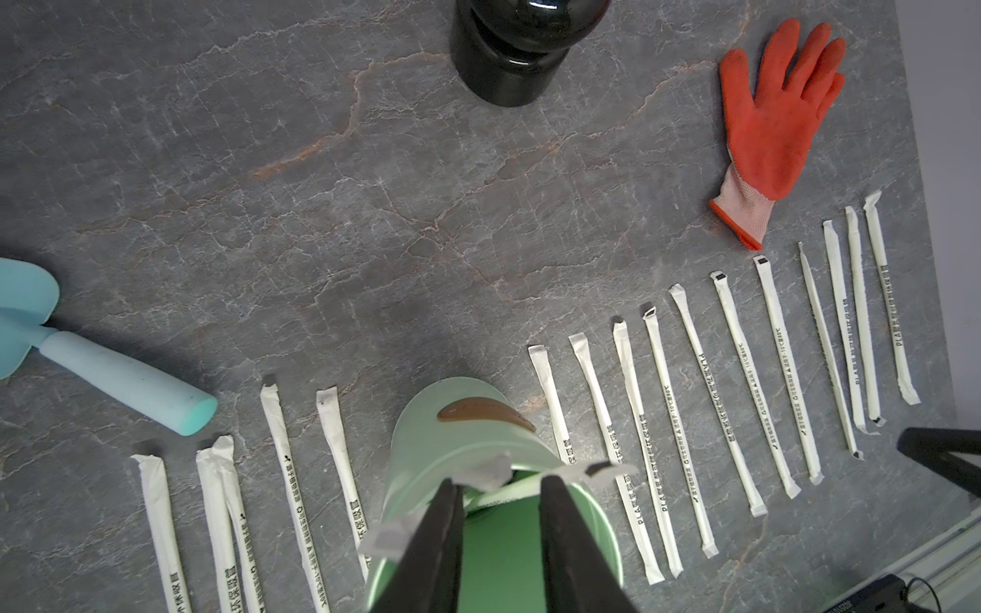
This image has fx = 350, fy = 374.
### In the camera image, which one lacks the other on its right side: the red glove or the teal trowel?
the red glove

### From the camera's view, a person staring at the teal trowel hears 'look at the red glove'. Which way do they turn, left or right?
right

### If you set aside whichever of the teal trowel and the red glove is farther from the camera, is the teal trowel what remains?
yes

